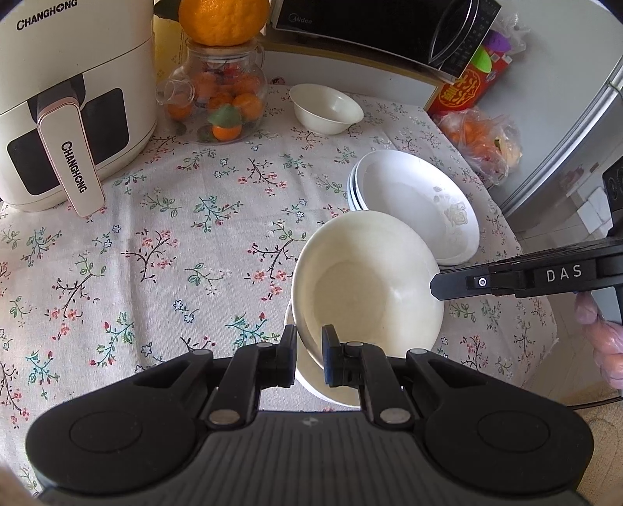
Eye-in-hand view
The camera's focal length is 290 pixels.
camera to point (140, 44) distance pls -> Looks like 18.1cm.
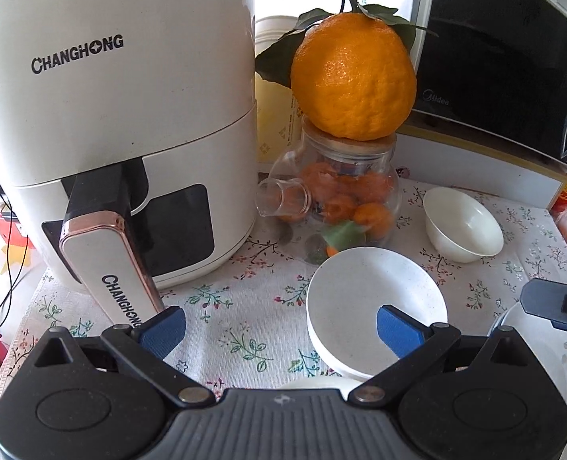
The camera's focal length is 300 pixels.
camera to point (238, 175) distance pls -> Looks like 22.0cm.
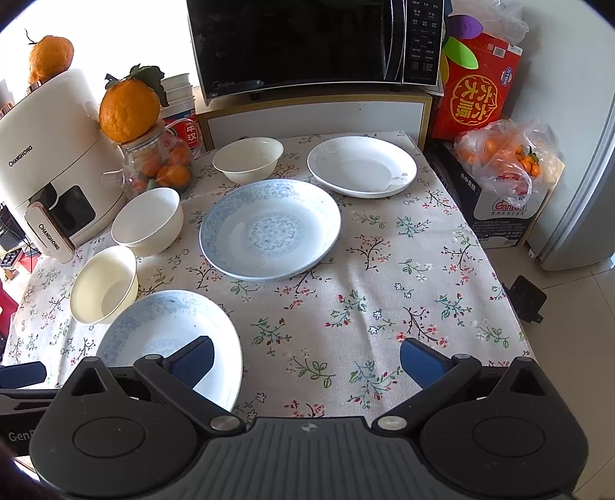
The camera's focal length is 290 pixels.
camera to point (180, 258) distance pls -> Looks like 35.2cm.
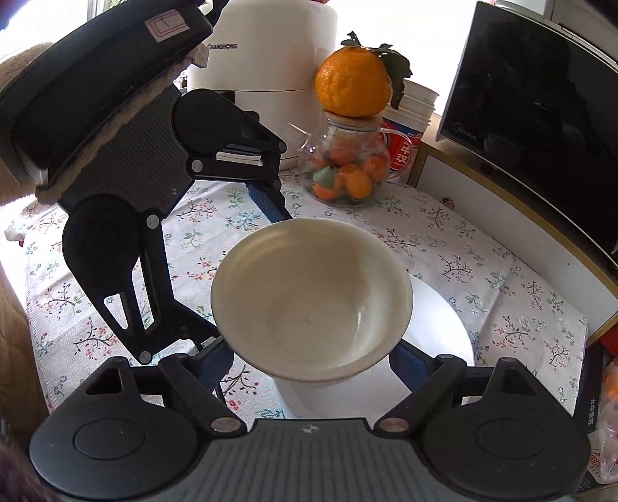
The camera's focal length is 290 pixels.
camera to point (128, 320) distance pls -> Looks like 11.7cm.
